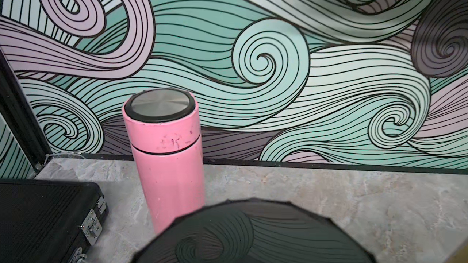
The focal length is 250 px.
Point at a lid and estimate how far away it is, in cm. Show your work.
Location: (166, 104)
Opposite edges: (124, 109), (194, 102)
Size in pixels = sqrt((194 - 124)^2 + (109 - 102)^2) = 70 px
Actual size: about 5.8 cm
Depth = focal length * actual size / size in pixels = 250 * 5.8 / 70 = 20.7 cm
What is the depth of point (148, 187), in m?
0.239
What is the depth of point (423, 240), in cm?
39.8
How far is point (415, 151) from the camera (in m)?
0.547
